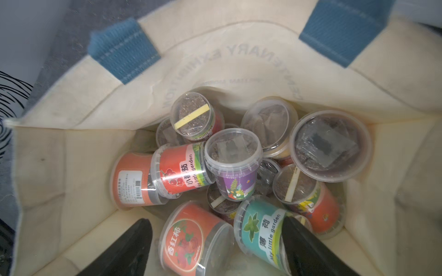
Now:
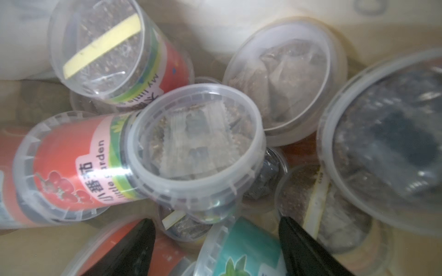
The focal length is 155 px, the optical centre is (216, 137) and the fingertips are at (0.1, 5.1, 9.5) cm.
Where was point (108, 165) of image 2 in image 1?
[194, 165]
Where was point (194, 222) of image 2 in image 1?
[229, 202]
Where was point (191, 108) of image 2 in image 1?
[227, 139]
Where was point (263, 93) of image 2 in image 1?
[262, 131]
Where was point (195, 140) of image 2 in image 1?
[231, 152]
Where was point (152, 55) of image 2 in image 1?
[211, 118]
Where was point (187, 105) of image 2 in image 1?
[225, 138]
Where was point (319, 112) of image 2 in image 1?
[288, 138]
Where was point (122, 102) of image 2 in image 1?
[196, 138]
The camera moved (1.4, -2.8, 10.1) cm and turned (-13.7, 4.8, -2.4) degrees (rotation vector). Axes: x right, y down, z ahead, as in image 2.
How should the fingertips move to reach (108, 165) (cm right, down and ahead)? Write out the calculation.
In image 1: (194, 165)
Lens distortion: small
With the camera's turn undone = (194, 165) rotated by (13.7, -4.8, 2.4) degrees = (181, 127)
Shift in x = 181 - 108 = 73 px
Pixels from centre = 181 - 216 = -35 px
Depth = (focal length * move right - pixels from centre * move ahead) / shift = (155 * 1.4 - (-35) * 10.1) / 73 = (217 - (-353.5)) / 73 = 570.5 / 73 = 7.8 cm
Right of the camera = (x - centre x) * depth / focal length = (108 - 216) * 7.8 / 155 = -5.4 cm
Down from the camera = (y - centre y) * depth / focal length = (165 - 137) * 7.8 / 155 = 1.4 cm
Offset = (right, down, depth) - fingertips = (-5.4, 1.4, 7.8) - (0.1, 5.1, 9.5) = (-5.5, -3.7, -1.7) cm
Between the fingers? no
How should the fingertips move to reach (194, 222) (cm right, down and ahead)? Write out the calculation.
In image 1: (229, 202)
Lens distortion: small
With the camera's turn undone = (229, 202) rotated by (13.7, -4.8, 2.4) degrees = (214, 162)
Shift in y = 162 - 222 = -60 px
Pixels from centre = 162 - 137 = 25 px
Depth = (focal length * move down - pixels from centre * move ahead) / shift = (155 * (-2.8) - 25 * 10.1) / (-60) = (-434 - 252.5) / (-60) = -686.5 / (-60) = 11.4 cm
Right of the camera ~ -1.6 cm
Down from the camera ~ 5.8 cm
Offset = (right, down, depth) - fingertips = (-1.6, 5.8, 11.4) - (0.1, 5.1, 9.5) = (-1.7, 0.7, 1.9) cm
Between the fingers? maybe
